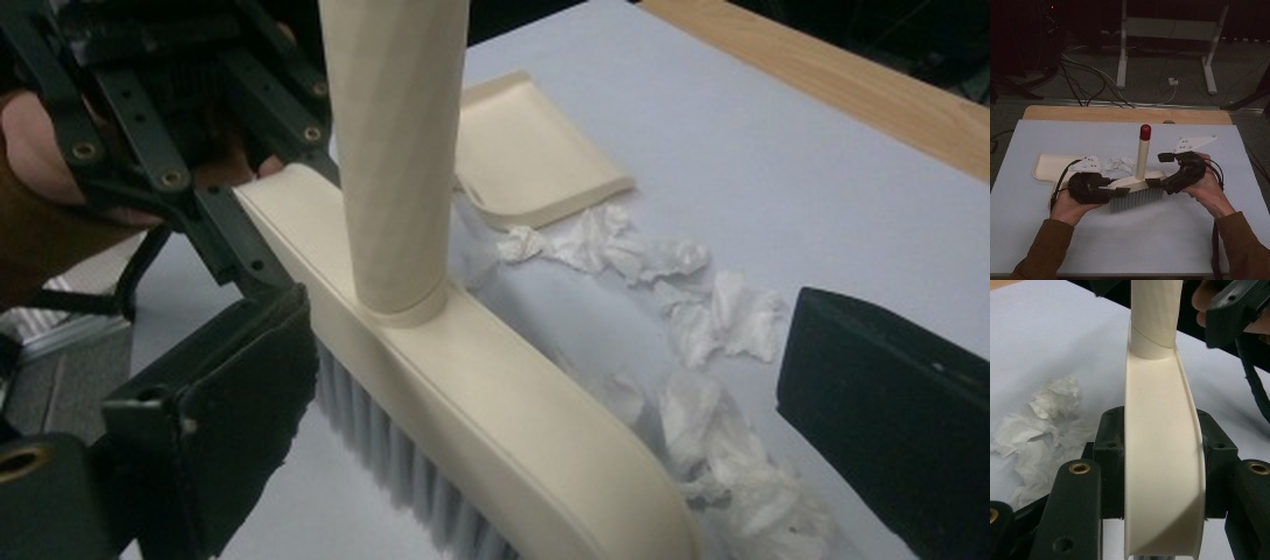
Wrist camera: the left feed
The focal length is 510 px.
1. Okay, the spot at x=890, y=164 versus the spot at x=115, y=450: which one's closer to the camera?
spot at x=115, y=450
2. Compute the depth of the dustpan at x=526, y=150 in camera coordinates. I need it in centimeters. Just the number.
38.2
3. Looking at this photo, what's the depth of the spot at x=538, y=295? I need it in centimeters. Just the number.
29.4
